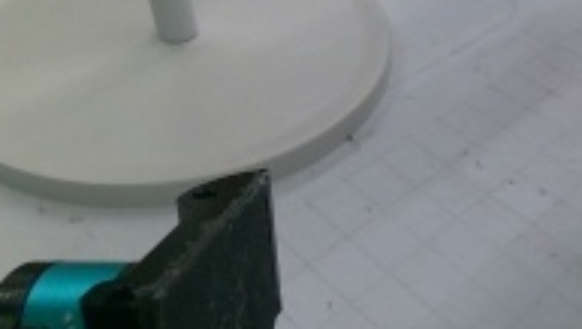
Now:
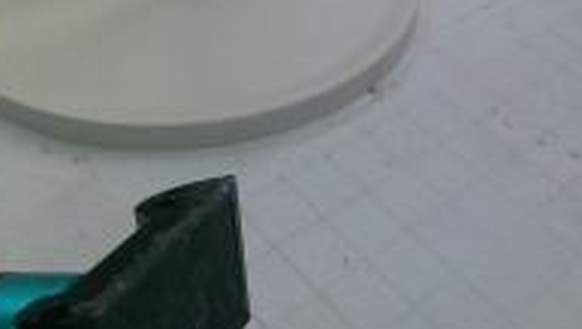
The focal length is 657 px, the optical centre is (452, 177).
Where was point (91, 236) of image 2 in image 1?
hidden
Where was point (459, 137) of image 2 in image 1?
[433, 180]
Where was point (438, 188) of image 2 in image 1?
[415, 230]
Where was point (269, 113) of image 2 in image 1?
[254, 166]
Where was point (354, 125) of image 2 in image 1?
[334, 173]
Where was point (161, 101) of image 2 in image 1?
[150, 160]
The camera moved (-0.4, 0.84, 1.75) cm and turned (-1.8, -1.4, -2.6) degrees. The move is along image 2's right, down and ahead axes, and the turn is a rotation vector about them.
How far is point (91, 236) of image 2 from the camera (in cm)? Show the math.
Match in image 1: hidden, so can't triangulate
Depth by eye ≈ 21.4 cm
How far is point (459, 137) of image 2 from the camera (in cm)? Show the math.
Match in image 1: (433, 180)
Lens distortion: small
With the camera's turn undone = (433, 180) rotated by (1.8, 1.4, 2.6) degrees = (449, 159)
Shift in y = 159 - 137 = 22 px
Pixels from centre = 159 - 177 = -18 px
Depth = (focal length * move down - pixels from centre * move ahead) / shift = (657 * 0.84 - (-18) * 1.75) / 22 = (551.88 - (-31.5)) / 22 = 583.38 / 22 = 26.5 cm
